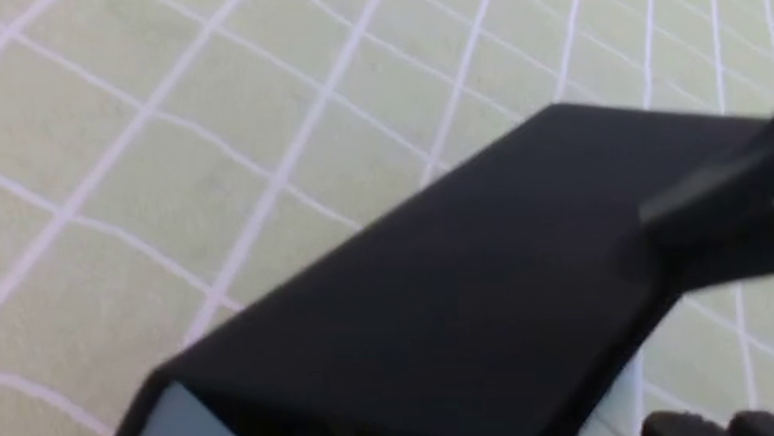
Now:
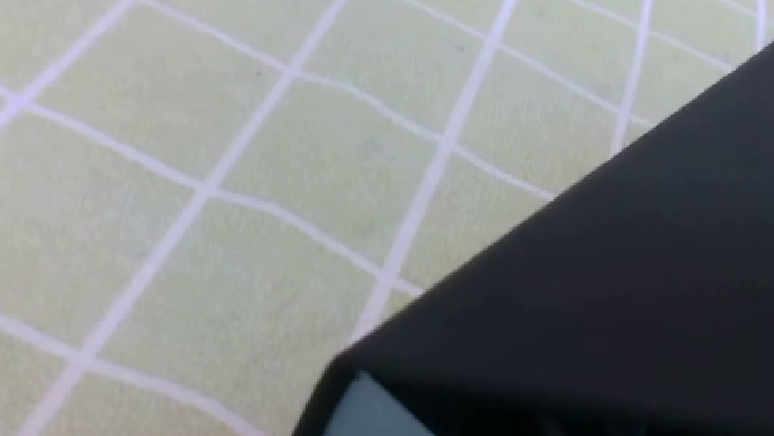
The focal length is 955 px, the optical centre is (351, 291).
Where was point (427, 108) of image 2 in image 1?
[263, 148]
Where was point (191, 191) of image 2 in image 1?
[51, 215]
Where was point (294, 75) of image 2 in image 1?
[149, 113]
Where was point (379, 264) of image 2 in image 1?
[210, 284]
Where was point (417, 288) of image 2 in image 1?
[239, 305]
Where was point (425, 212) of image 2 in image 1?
[253, 240]
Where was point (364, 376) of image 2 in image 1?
[176, 385]
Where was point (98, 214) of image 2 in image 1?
out of view
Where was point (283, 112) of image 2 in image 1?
[136, 148]
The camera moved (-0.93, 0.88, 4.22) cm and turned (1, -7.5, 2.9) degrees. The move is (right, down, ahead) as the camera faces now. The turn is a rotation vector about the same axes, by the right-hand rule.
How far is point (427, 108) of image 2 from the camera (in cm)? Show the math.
Match in image 1: (263, 148)
Lens distortion: small
Without the rotation = (263, 148) rotated by (-1, 7.5, -2.9) degrees = (382, 167)
Shift in y = 167 - 108 = 59 px
Pixels from centre = 167 - 291 = -124 px
Depth = (focal length × move down - pixels from centre × move ahead) / shift = (955 × 0.88 - (-124) × 4.22) / 59 = (840.4 - (-523.28)) / 59 = 1363.68 / 59 = 23.1 cm
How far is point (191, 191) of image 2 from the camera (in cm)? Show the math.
Match in image 1: (51, 215)
Lens distortion: small
Without the rotation = (51, 215) rotated by (-1, 7.5, -2.9) degrees = (181, 246)
Shift in y = 246 - 191 = 55 px
Pixels from centre = 246 - 291 = -45 px
Depth = (focal length × move down - pixels from centre × move ahead) / shift = (955 × 0.88 - (-45) × 4.22) / 55 = (840.4 - (-189.9)) / 55 = 1030.3 / 55 = 18.7 cm
